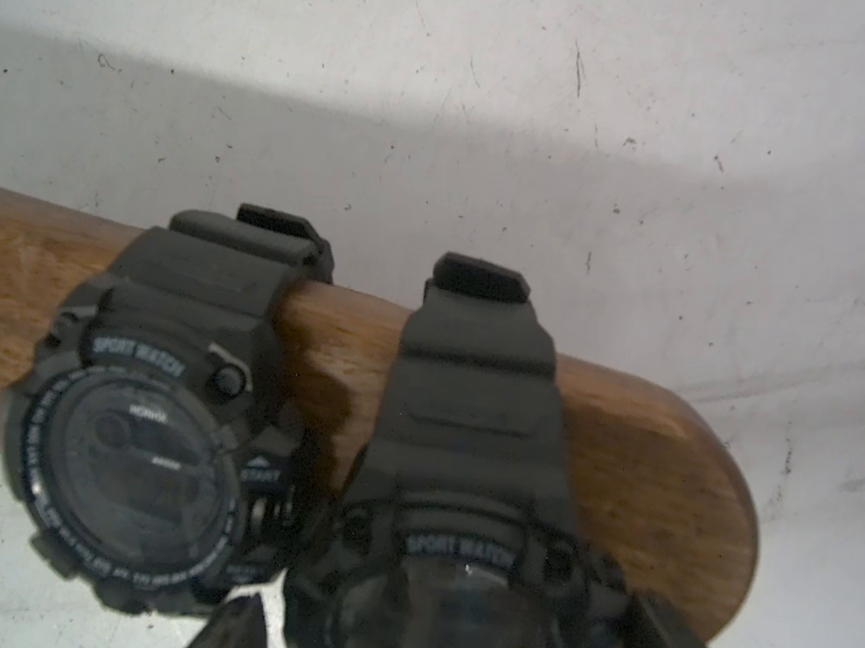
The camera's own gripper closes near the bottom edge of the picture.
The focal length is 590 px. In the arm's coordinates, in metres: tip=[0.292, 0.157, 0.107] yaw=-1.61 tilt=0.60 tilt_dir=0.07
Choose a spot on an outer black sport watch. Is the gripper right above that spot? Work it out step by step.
Outer black sport watch: at (468, 406)
Spot straight below the gripper: (444, 630)
Offset right in the picture ≈ 0.004 m
Offset up in the picture ≈ 0.034 m
Picture right, in the arm's axes = (cos(yaw), sin(yaw)) = (cos(-1.61), sin(-1.61)) = (-0.039, -0.999)
Picture up, in the arm's axes = (-sin(yaw), cos(yaw)) = (0.999, -0.039)
Move = offset right * picture right + offset up * picture up = 0.004 * (-0.039, -0.999) + 0.034 * (0.999, -0.039) = (0.034, -0.005) m
New position = tip + move = (0.292, 0.157) + (0.034, -0.005) = (0.326, 0.152) m
Length of the move = sqrt(0.034^2 + (-0.005)^2) = 0.034 m
Lined up (within 0.02 m)? 0.034 >= 0.02, so no
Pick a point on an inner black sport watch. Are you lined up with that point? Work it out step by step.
Inner black sport watch: at (141, 461)
Spot straight below the gripper: (444, 630)
Offset right in the picture ≈ -0.051 m
Offset up in the picture ≈ 0.025 m
Picture right, in the arm's axes = (cos(yaw), sin(yaw)) = (cos(-1.61), sin(-1.61)) = (-0.039, -0.999)
Picture up, in the arm's axes = (-sin(yaw), cos(yaw)) = (0.999, -0.039)
Move = offset right * picture right + offset up * picture up = -0.051 * (-0.039, -0.999) + 0.025 * (0.999, -0.039) = (0.027, 0.050) m
New position = tip + move = (0.292, 0.157) + (0.027, 0.050) = (0.319, 0.207) m
Length of the move = sqrt(0.027^2 + 0.050^2) = 0.057 m
Lined up (within 0.02 m)? 0.057 >= 0.02, so no
